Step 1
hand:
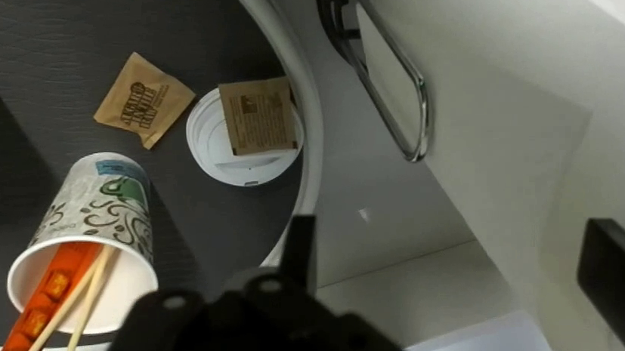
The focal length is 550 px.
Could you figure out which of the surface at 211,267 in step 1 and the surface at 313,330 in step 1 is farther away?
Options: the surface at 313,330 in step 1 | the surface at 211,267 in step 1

the surface at 211,267 in step 1

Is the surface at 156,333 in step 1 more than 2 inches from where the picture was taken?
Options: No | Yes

Yes

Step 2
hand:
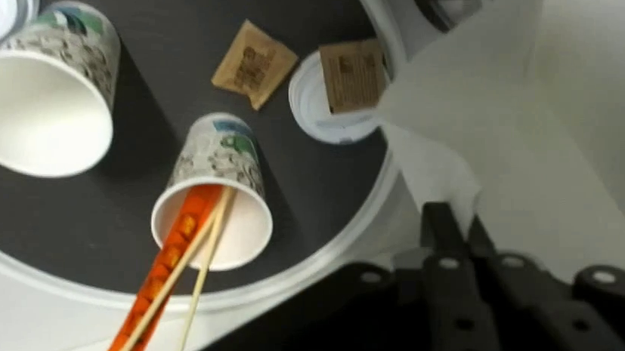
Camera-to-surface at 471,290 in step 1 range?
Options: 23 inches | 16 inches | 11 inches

23 inches

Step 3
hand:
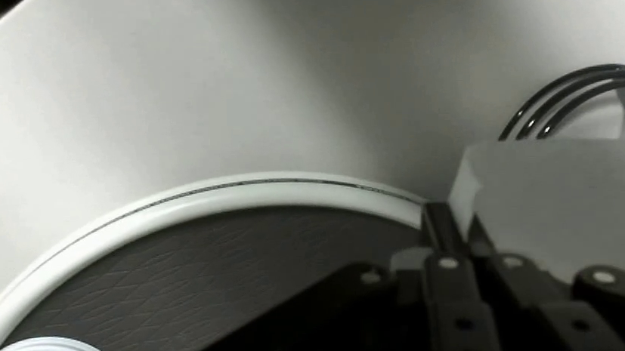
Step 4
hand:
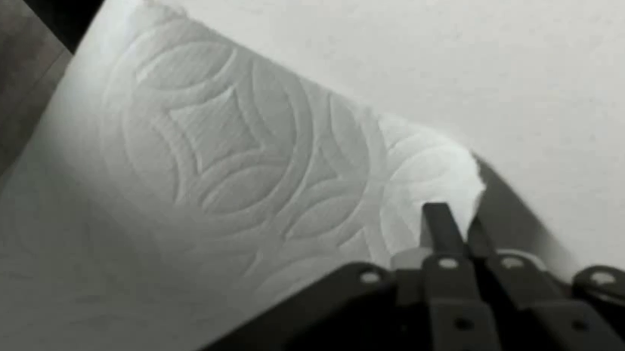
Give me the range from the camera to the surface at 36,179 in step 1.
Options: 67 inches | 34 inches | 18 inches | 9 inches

18 inches

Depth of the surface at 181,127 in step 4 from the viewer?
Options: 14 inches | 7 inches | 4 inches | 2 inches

7 inches

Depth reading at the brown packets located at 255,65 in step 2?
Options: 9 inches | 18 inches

18 inches

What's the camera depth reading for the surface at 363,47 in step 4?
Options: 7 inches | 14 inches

7 inches

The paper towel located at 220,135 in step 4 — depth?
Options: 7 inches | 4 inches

7 inches

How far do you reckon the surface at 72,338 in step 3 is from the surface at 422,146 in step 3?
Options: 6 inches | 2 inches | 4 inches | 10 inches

10 inches

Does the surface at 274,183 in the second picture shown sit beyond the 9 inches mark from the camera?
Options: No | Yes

Yes

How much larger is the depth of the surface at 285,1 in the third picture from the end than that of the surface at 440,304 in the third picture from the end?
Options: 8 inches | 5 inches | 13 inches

13 inches

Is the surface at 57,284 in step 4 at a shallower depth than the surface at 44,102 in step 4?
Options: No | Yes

Yes

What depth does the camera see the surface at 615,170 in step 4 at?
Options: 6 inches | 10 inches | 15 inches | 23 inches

6 inches

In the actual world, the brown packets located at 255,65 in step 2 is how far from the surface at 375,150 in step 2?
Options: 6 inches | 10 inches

6 inches

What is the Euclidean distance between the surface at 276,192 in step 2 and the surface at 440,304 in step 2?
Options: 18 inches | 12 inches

18 inches

